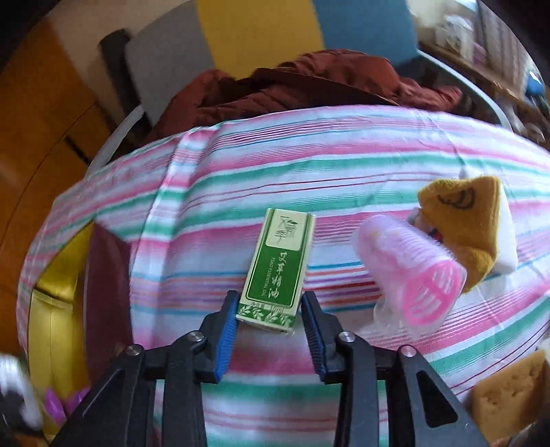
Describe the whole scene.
A dark two-fingered gripper reaches towards a small green box over a striped cloth. A translucent pink item and a mustard-yellow item are off to the right, and a reddish-brown cloth is bunched up at the back. Part of a container with a yellow inside shows on the left.

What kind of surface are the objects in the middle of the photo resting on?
A striped fabric cover

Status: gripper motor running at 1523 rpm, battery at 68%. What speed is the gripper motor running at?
The gripper motor is running at 1523 rpm.

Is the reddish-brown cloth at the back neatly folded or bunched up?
Bunched up

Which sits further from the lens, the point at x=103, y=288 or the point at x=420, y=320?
the point at x=103, y=288

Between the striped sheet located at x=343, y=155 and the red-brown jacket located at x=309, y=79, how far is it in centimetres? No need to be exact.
21 cm

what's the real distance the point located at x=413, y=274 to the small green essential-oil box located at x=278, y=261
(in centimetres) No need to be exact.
7 cm

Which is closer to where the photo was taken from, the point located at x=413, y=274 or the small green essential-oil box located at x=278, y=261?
the point located at x=413, y=274

